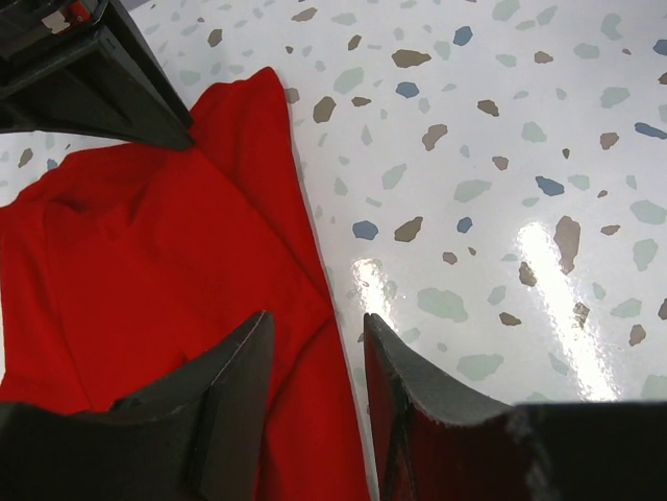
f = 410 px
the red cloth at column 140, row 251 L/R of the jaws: Left
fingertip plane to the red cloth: 10.0cm
